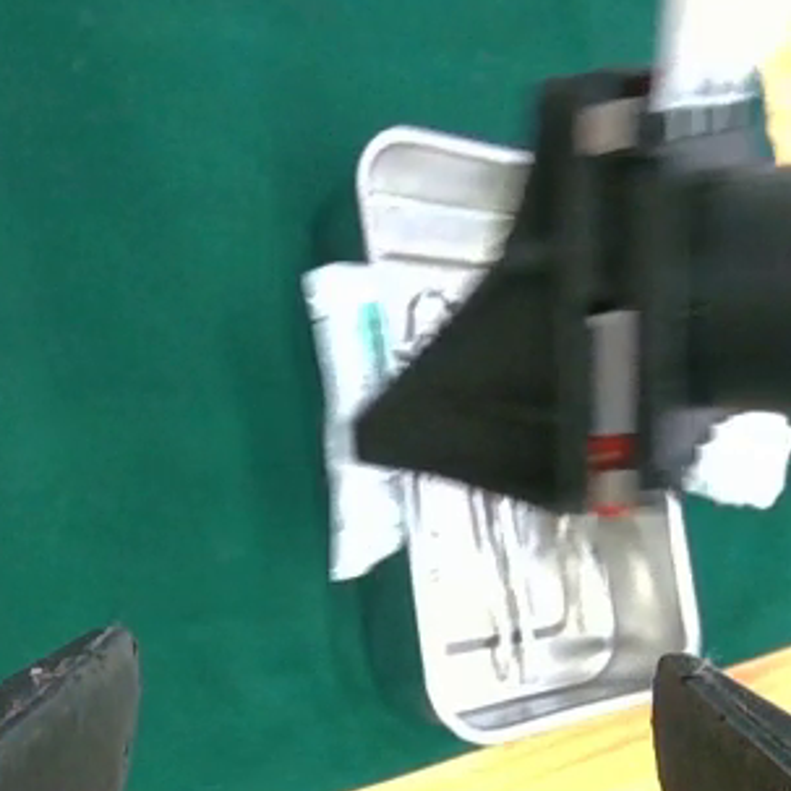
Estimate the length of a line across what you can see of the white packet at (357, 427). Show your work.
True size: about 12.0 cm
Endpoints: (342, 263), (370, 567)
Size in pixels = sqrt((370 - 342)^2 + (567 - 263)^2) = 305 px
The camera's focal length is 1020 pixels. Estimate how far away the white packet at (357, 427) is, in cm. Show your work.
Distance from the camera = focal length * true size / size in pixels = 1020 * 12.0 / 305 = 40.1 cm
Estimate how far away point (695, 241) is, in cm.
21.8
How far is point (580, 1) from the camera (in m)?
0.541
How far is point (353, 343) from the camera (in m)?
0.409
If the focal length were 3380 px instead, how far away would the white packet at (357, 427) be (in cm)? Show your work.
Distance from the camera = focal length * true size / size in pixels = 3380 * 12.0 / 305 = 133.0 cm
